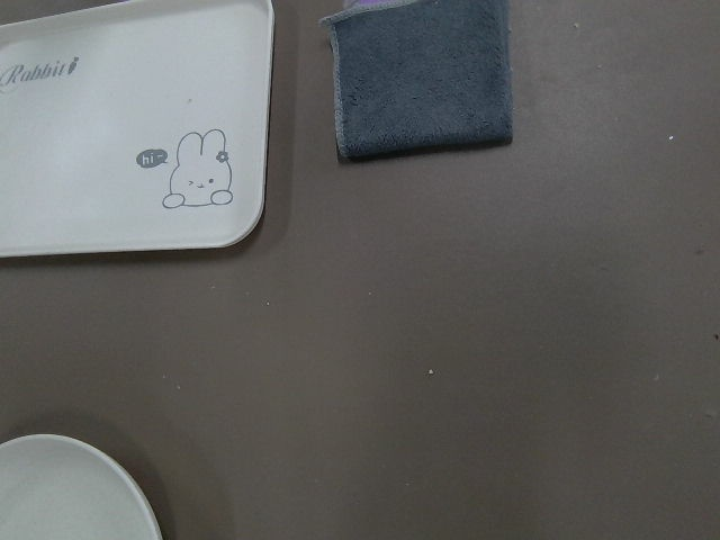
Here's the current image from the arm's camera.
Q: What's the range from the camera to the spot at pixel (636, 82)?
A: 34.1 cm from the camera.
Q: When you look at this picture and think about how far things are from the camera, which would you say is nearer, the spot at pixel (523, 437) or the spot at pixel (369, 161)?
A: Going with the spot at pixel (523, 437).
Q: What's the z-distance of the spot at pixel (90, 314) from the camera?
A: Looks like 40.6 cm.
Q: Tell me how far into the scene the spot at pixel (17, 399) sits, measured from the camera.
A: Roughly 40.7 cm from the viewpoint.
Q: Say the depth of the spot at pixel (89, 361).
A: It's roughly 39.8 cm from the lens.
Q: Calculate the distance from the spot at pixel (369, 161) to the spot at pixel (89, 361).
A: Best guess: 26.2 cm.
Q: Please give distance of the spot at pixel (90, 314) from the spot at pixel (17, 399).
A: Close to 8.9 cm.
